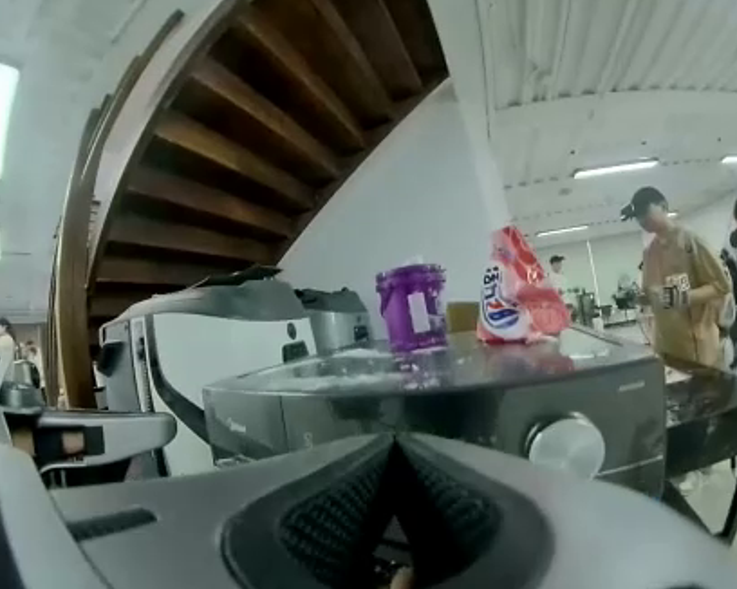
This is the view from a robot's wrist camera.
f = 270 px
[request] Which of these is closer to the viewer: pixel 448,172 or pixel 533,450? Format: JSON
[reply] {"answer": "pixel 533,450"}
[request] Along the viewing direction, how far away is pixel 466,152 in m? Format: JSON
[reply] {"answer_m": 1.595}
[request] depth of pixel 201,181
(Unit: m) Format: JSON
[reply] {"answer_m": 1.327}
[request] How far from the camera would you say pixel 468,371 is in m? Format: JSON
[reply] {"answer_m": 0.261}
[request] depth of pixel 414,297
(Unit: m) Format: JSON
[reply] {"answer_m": 0.569}
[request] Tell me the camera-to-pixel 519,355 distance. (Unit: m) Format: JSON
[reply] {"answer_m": 0.292}
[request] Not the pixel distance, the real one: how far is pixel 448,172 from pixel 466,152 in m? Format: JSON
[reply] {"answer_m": 0.186}
